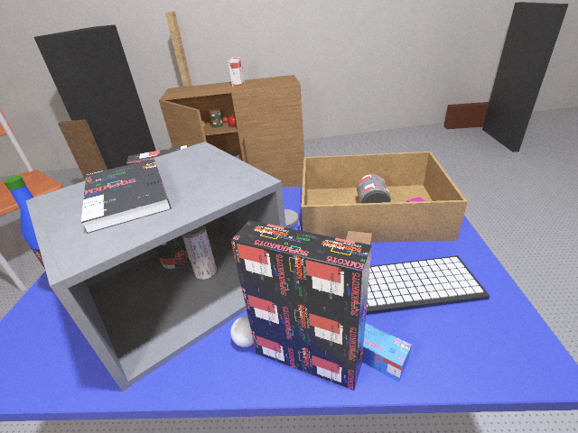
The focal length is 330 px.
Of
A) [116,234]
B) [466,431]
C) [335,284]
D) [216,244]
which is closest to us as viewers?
[335,284]

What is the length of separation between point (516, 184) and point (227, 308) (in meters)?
2.381

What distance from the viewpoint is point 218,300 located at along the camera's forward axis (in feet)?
2.391

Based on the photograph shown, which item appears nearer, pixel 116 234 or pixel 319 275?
pixel 319 275

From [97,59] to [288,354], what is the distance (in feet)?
8.497

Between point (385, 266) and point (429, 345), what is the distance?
0.205m

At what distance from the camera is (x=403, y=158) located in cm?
104.7

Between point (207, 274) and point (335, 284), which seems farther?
point (207, 274)

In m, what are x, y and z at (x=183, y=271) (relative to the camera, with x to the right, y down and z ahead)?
(-0.261, 0.138, 0.816)

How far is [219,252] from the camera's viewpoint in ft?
2.851

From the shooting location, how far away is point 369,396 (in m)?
0.549

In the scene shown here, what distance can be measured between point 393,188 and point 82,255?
0.901 m

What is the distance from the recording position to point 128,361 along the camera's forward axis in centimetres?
62.1

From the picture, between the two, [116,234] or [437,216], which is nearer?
[116,234]

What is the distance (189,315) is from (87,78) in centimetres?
219.8

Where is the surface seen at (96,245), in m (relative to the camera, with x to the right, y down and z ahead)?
(-0.296, 0.045, 0.506)

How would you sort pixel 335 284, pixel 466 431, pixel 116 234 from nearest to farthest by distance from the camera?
pixel 335 284, pixel 116 234, pixel 466 431

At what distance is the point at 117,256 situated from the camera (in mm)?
483

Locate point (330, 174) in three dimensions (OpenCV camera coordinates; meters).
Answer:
(0.140, -0.140, 1.095)

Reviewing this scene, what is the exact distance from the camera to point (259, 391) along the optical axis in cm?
57.1

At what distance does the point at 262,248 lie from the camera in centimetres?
45.6

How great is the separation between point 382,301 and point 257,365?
283 millimetres

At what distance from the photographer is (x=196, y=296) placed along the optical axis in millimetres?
745
